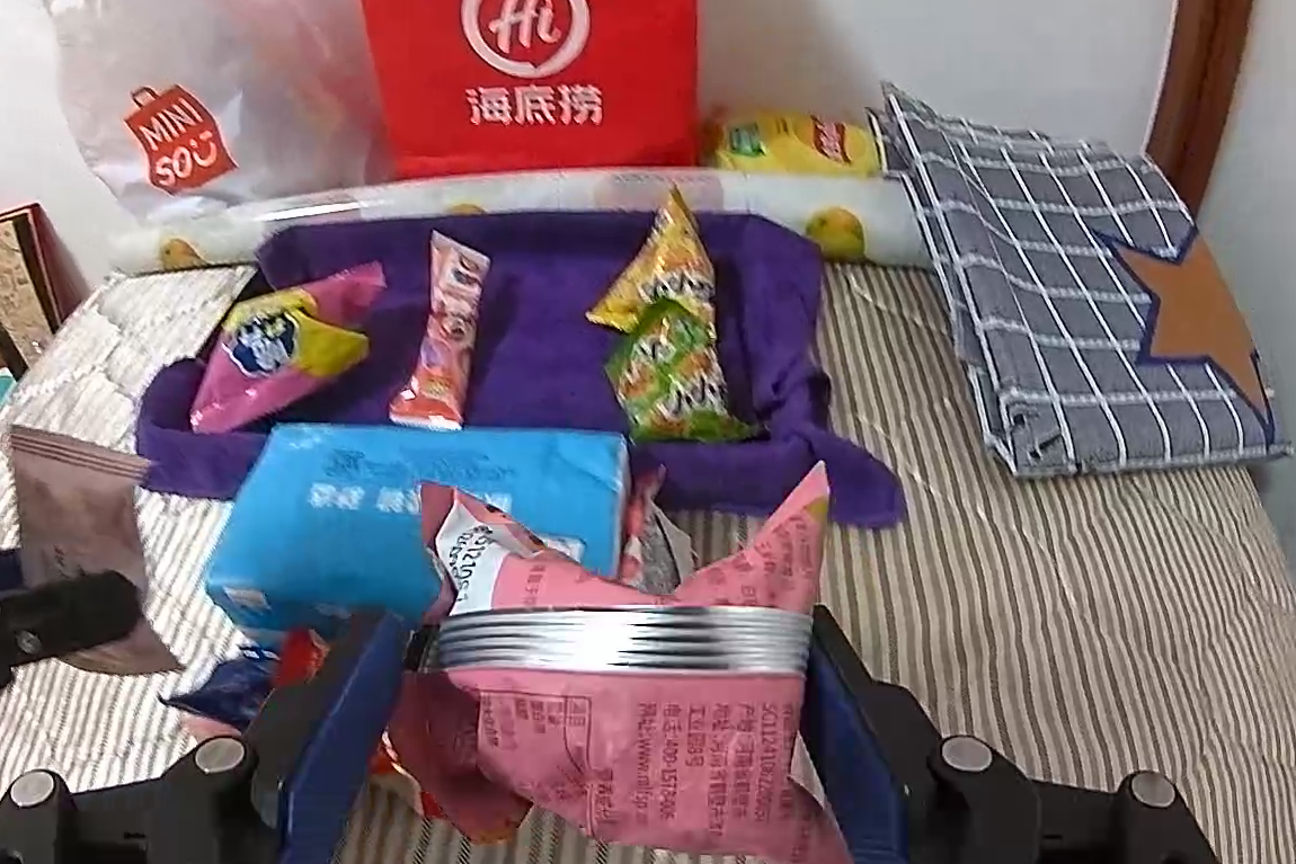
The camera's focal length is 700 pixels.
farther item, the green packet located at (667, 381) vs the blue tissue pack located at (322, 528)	the green packet
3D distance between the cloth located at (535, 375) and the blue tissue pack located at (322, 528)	16.4 centimeters
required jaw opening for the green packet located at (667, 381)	4.8 centimeters
